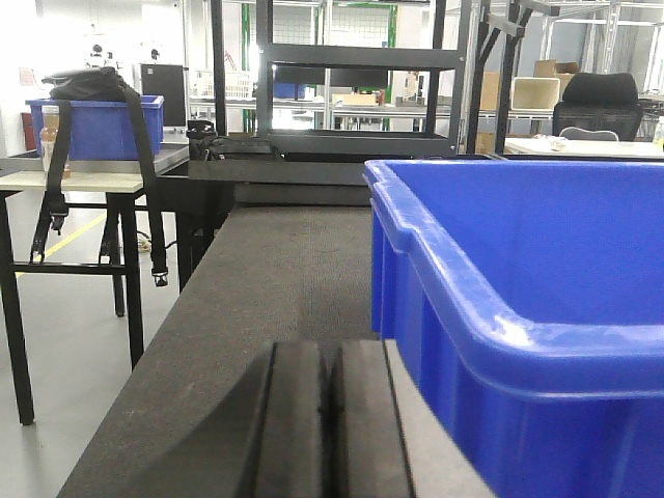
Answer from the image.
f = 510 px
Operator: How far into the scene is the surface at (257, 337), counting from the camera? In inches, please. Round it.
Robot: 20
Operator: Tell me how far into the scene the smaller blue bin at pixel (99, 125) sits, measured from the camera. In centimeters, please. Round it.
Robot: 141
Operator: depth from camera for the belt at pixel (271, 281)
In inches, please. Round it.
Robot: 25
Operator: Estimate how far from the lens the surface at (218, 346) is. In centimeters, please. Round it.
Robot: 48
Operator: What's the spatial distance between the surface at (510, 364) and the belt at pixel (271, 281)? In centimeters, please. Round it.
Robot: 50
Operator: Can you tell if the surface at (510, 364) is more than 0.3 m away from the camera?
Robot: no
